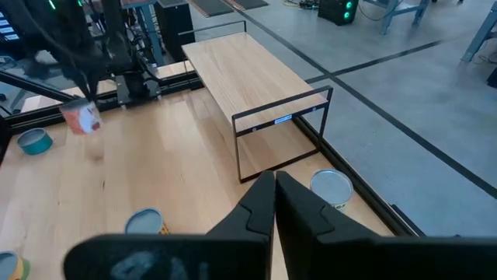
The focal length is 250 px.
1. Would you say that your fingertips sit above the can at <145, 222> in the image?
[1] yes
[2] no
[1]
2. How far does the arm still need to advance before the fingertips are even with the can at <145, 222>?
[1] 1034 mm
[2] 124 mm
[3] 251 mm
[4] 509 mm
[3]
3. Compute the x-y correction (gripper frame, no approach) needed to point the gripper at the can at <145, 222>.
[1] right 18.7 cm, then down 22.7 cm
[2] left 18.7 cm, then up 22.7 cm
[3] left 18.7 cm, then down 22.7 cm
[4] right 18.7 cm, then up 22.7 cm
[3]
